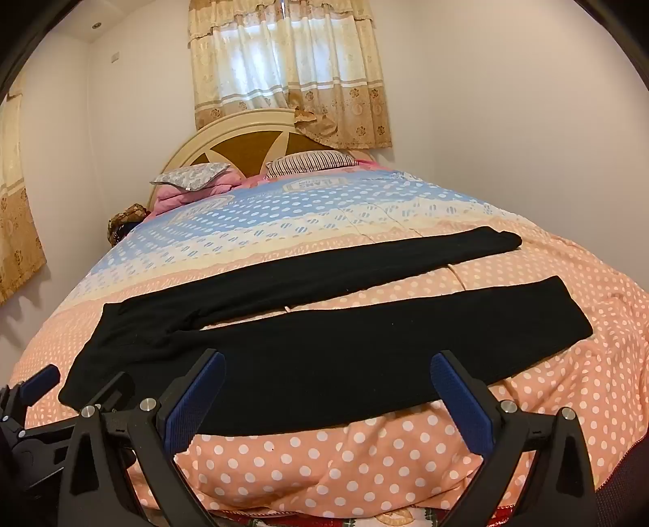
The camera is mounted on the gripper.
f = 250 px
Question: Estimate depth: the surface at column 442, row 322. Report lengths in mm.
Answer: 259

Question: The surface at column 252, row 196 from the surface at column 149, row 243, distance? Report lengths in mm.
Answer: 453

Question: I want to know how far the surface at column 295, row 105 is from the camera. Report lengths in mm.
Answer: 1571

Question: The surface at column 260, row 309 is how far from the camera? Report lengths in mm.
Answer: 312

